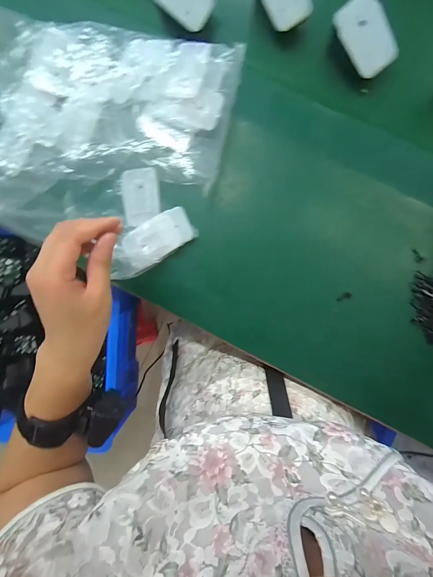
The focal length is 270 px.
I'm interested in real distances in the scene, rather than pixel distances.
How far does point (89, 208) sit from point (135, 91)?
5.74 inches

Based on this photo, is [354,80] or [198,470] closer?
[198,470]

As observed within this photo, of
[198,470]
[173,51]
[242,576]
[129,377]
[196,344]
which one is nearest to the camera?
[242,576]

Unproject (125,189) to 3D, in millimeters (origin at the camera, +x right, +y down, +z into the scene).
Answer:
(-113, -123, 331)

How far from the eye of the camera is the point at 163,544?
0.547 feet

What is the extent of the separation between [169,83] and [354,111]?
0.219m

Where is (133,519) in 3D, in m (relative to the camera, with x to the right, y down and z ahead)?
(-0.051, 0.142, 0.165)

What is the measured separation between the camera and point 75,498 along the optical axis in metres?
0.212

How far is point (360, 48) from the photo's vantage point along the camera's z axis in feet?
0.912

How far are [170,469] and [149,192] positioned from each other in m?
0.289

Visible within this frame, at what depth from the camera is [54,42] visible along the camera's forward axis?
0.306 m

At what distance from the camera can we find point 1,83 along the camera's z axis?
0.327 meters

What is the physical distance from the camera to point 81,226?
0.689 feet

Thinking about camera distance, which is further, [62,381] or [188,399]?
[188,399]

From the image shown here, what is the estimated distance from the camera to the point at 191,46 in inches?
11.86

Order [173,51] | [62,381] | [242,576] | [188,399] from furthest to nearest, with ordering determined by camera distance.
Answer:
[188,399] > [173,51] > [62,381] > [242,576]

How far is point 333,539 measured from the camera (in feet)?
0.505

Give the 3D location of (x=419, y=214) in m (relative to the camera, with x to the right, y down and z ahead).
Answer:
(0.235, -0.086, 0.310)

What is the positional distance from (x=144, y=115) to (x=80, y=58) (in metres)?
0.093

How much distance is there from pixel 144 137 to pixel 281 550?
0.390m

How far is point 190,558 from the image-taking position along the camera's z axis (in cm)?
16.3

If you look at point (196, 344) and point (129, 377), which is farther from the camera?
point (129, 377)

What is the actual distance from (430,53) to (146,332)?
3.617 feet
